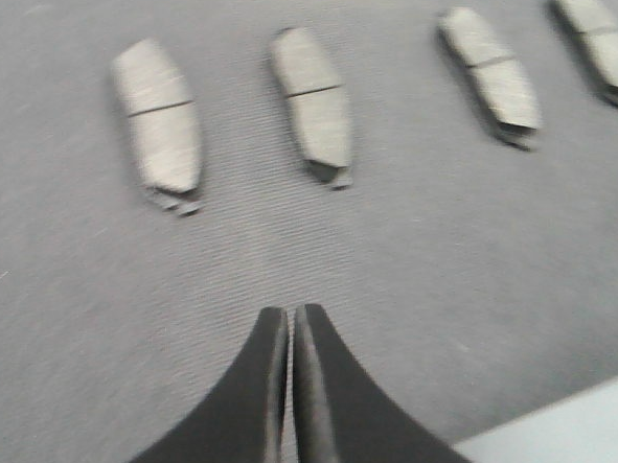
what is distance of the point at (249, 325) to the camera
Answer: Roughly 268 millimetres
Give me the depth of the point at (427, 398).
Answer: Roughly 272 millimetres
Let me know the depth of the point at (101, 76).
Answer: Roughly 303 millimetres
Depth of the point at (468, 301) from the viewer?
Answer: Roughly 293 millimetres
